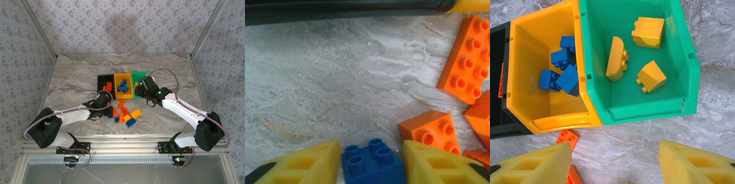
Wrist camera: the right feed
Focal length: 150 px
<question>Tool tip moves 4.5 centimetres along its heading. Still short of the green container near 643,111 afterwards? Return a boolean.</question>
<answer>True</answer>
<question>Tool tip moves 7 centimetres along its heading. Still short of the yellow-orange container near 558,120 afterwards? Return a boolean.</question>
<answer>True</answer>
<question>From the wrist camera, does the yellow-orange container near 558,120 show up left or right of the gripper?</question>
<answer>Left</answer>
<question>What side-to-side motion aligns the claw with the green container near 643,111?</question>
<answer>3.8 centimetres to the right</answer>
